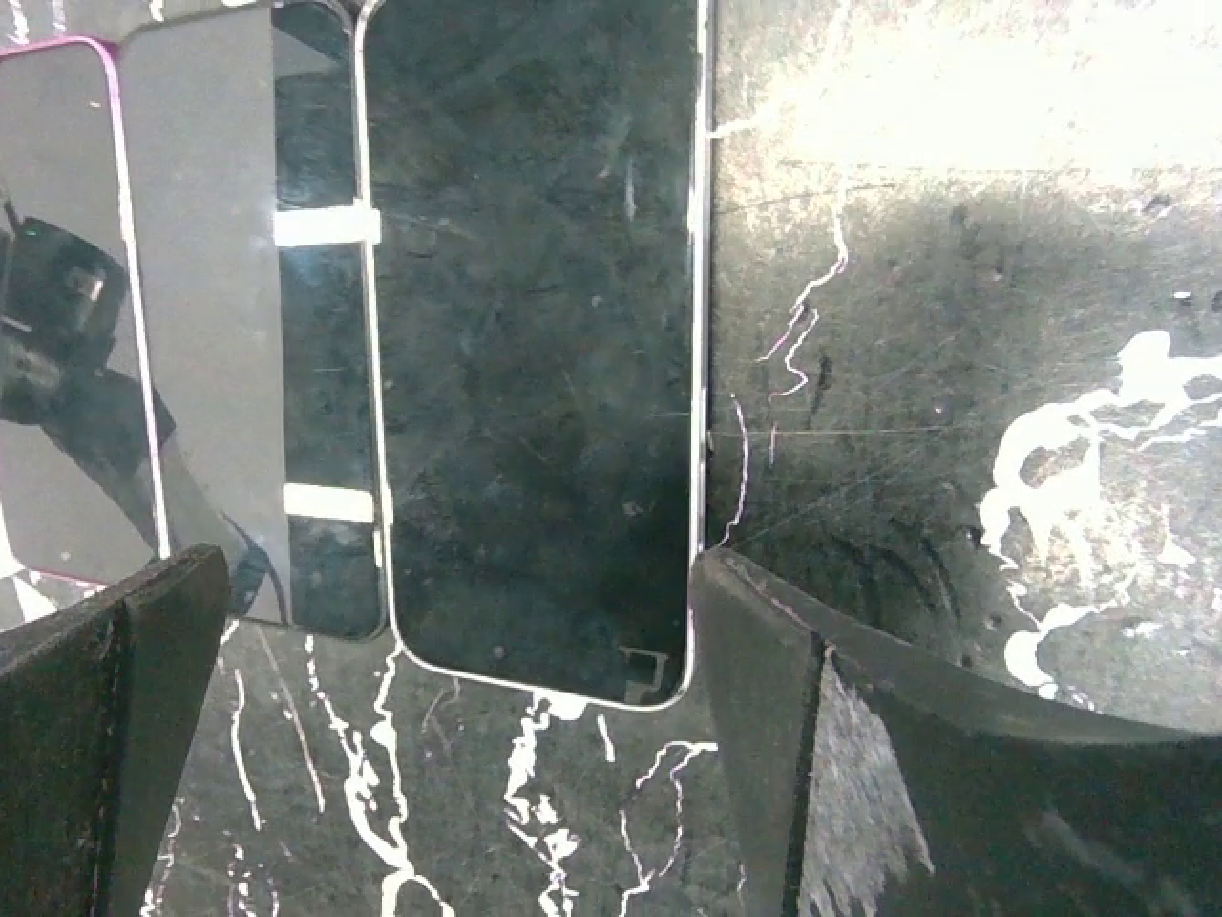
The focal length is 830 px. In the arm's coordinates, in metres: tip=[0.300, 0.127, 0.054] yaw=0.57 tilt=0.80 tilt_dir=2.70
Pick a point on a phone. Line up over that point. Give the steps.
Phone: pixel (539, 191)
Where the gripper would land: (540, 514)
Error right in the picture ≈ -0.001 m
Error up in the picture ≈ 0.067 m
Picture right, in the arm's axes = (cos(yaw), sin(yaw)) = (cos(0.57), sin(0.57)) = (0.842, 0.540)
Picture up, in the arm's axes = (-sin(yaw), cos(yaw)) = (-0.540, 0.842)
Move = error right * picture right + error up * picture up = -0.001 * (0.842, 0.540) + 0.067 * (-0.540, 0.842) = (-0.037, 0.056) m
New position = tip + move = (0.300, 0.127) + (-0.037, 0.056) = (0.263, 0.183) m
Distance to move = sqrt((-0.037)^2 + 0.056^2) = 0.067 m
Lined up already (within 0.02 m)? 0.067 >= 0.02, so no
